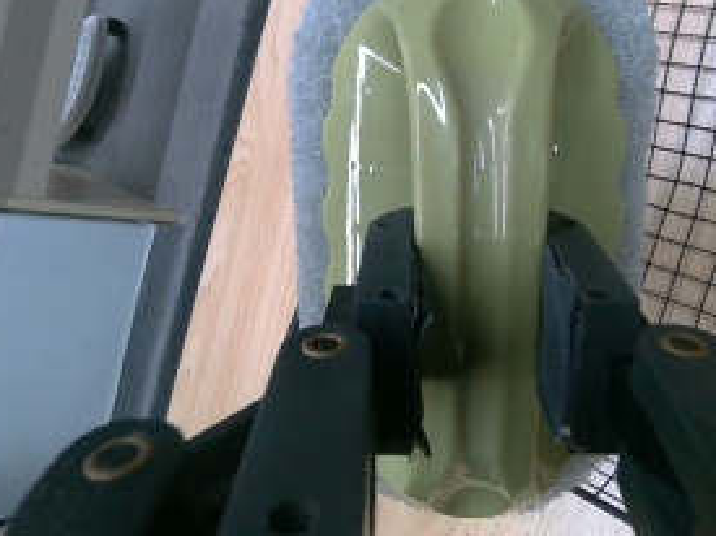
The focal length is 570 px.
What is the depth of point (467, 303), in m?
0.090
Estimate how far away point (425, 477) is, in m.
0.094
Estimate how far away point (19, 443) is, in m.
1.266
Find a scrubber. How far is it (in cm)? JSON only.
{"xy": [472, 61], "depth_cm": 8.9}
